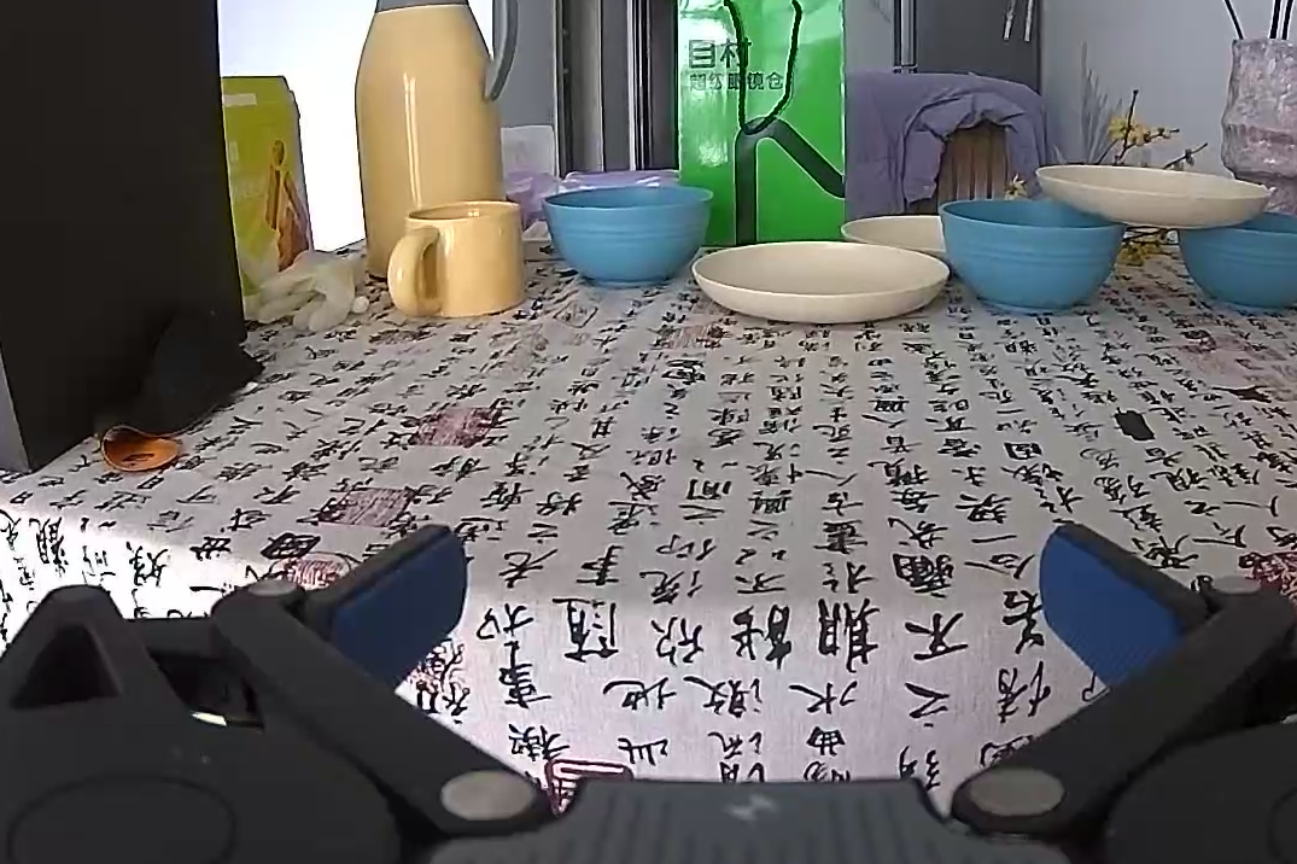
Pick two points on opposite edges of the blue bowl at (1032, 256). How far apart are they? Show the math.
True size ≈ 12.7 cm
Opposite edges: (947, 257), (1116, 253)
Size in pixels = sqrt((1116 - 947)^2 + (257 - 253)^2) = 169 px
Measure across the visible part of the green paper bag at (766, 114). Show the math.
True size ≈ 16.6 cm
Opposite edges: (678, 114), (842, 114)
Size in pixels = 842 - 678 = 164 px
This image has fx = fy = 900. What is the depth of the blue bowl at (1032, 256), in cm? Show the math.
Depth = focal length * true size / size in pixels = 900 * 12.7 / 169 = 67.6 cm
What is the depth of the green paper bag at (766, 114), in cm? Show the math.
Depth = focal length * true size / size in pixels = 900 * 16.6 / 164 = 91.1 cm
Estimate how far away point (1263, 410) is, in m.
0.45
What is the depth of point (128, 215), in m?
0.45
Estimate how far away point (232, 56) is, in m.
2.99
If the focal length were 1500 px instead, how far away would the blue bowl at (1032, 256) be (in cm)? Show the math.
Depth = focal length * true size / size in pixels = 1500 * 12.7 / 169 = 112.7 cm
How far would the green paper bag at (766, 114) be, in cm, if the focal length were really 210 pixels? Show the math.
Depth = focal length * true size / size in pixels = 210 * 16.6 / 164 = 21.3 cm
